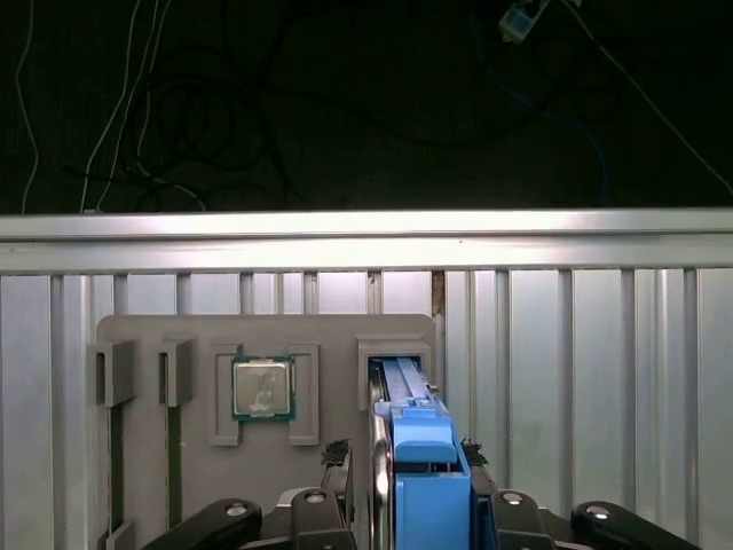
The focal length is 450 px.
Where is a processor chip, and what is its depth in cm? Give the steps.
Pixel: (263, 378)
Opposite edges: (263, 358), (263, 418)
Size in the image = 418 - 358 = 60 px
Real size ≈ 3.6 cm
Distance = focal length * real size / size in the image = 450 * 3.6 / 60 = 27.0 cm
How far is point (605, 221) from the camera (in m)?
0.282
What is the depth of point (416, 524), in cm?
12.3
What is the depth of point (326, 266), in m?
0.283
